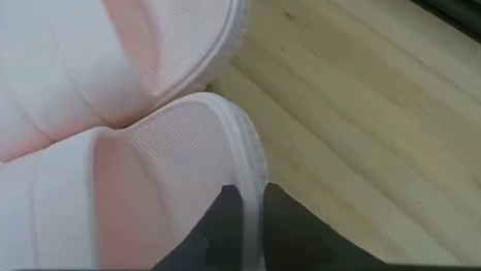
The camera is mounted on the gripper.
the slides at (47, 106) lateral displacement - Left 7.8 cm
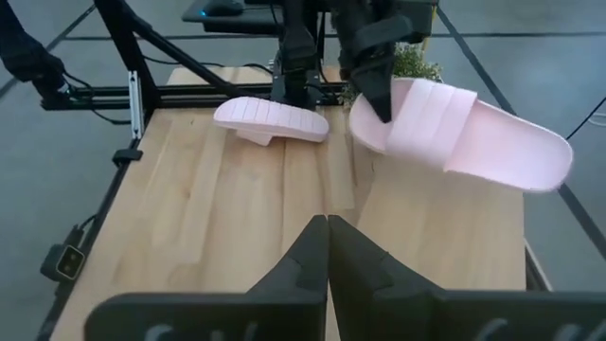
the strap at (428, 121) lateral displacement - Right 13.5 cm
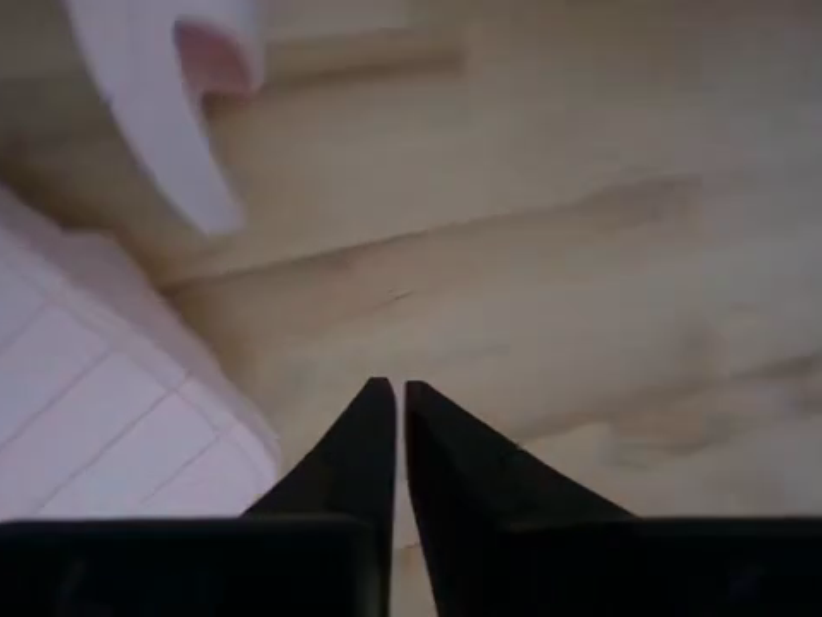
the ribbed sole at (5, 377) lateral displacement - Left 13.5 cm
